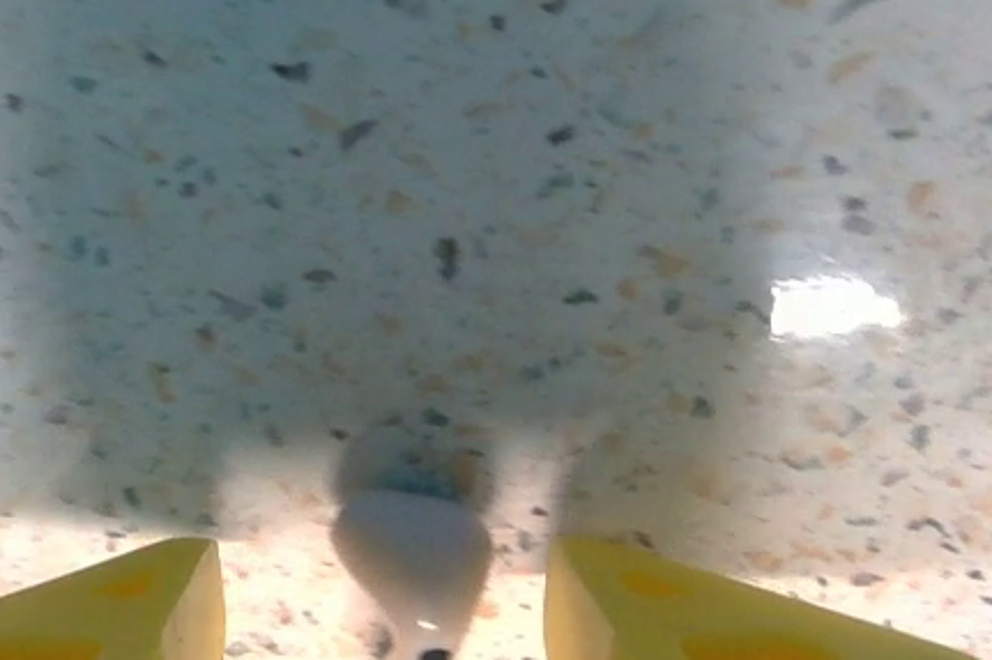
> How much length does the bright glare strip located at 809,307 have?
1.1 cm
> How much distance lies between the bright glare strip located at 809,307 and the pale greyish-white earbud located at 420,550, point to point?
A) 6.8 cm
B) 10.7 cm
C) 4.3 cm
C
